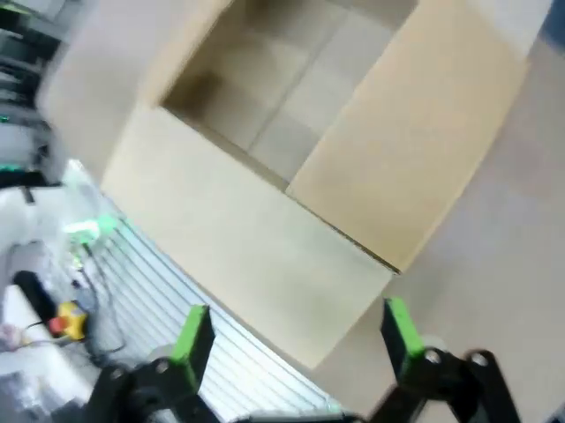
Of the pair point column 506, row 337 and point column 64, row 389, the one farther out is point column 64, row 389.
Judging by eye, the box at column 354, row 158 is 235 mm from the camera.
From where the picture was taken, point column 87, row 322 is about 696 mm away.
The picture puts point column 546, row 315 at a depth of 303 mm.
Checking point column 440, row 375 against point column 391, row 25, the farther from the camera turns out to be point column 391, row 25.
